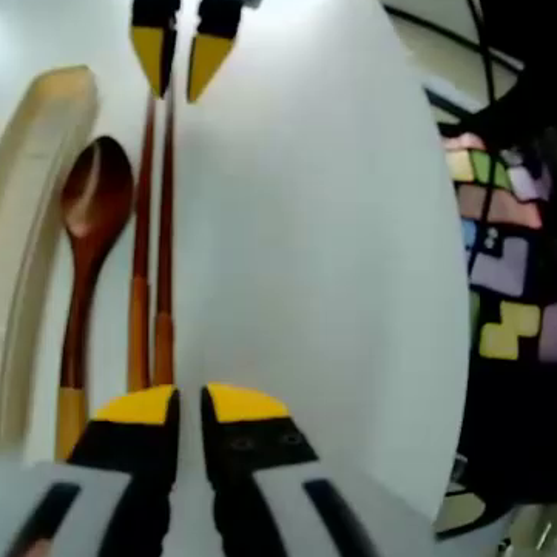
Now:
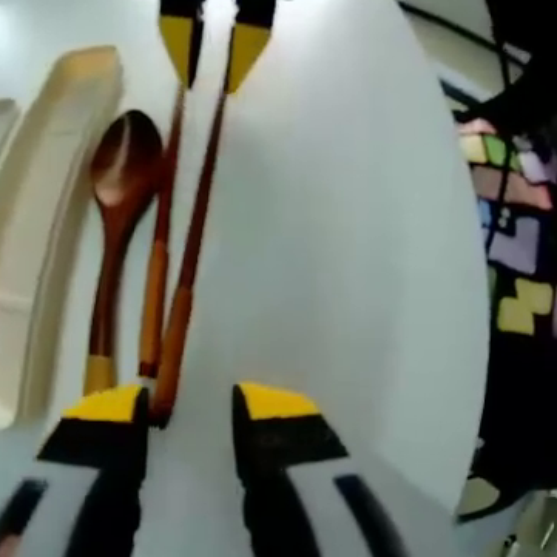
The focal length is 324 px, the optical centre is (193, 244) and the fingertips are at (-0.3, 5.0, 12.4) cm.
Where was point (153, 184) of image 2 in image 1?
[122, 212]
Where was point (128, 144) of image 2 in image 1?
[98, 171]
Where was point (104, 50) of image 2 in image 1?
[76, 69]
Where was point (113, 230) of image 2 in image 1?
[82, 261]
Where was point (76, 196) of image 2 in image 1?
[48, 223]
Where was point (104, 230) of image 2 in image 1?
[73, 261]
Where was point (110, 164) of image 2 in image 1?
[80, 192]
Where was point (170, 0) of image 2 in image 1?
[142, 11]
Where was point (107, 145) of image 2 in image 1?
[78, 172]
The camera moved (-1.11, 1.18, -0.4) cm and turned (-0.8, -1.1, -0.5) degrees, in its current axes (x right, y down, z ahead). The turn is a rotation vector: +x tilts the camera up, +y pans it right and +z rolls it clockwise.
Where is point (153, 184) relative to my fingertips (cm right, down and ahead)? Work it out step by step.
Same point in image 1: (122, 212)
Lens distortion: small
With the camera's turn undone = (122, 212) rotated by (0.8, 1.1, 0.5) degrees = (129, 207)
Disparity in x = 129 - 153 = -24 px
Pixels from centre = 129 - 193 = -64 px
Depth = (focal length · move right - pixels from centre · move ahead) / disparity = (324 · (-1.11) - (-64) · (-0.4)) / (-24) = (-359.64 - 25.6) / (-24) = -385.24 / (-24) = 16.1 cm
Right of the camera = (x - centre x) · depth / focal length = (153 - 193) · 16.1 / 324 = -2.0 cm
Down from the camera = (y - centre y) · depth / focal length = (184 - 244) · 16.1 / 324 = -3.0 cm
From the fingertips = (right, down, depth) - fingertips = (-2.0, -3.0, 16.1) - (-0.3, 5.0, 12.4) = (-1.7, -8.0, 3.7) cm
Between the fingers? no
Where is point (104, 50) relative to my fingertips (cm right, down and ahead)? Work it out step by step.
Same point in image 1: (76, 69)
Lens distortion: too large to triangulate
Estimated depth ≈ 19.2 cm
Right of the camera ≈ -6.3 cm
Down from the camera ≈ -13.6 cm
From the fingertips = (right, down, depth) - fingertips = (-6.3, -13.6, 19.2) - (-0.3, 5.0, 12.4) = (-6.0, -18.6, 6.8) cm
Between the fingers? no
